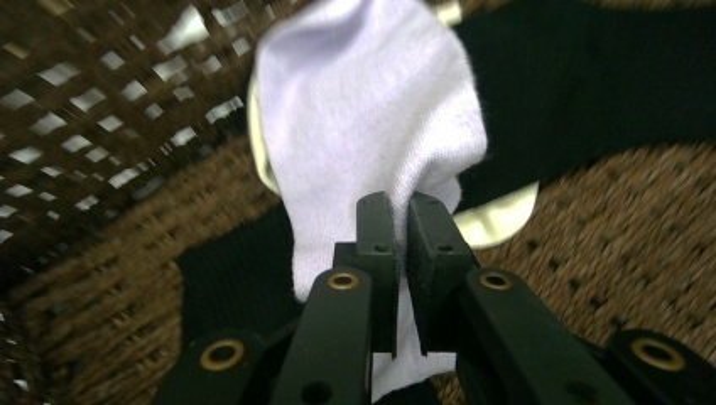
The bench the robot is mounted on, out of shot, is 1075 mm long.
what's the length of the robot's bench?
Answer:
1075 mm
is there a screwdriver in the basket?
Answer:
No, there's no screwdriver in view.
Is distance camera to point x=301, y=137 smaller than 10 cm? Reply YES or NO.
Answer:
NO.
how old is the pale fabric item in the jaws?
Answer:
can't tell from a photo
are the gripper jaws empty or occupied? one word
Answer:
occupied
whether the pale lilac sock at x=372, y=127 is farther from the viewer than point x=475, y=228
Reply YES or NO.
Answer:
NO.
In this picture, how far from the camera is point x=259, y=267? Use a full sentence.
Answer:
The distance from the camera to point x=259, y=267 is 15.0 cm.
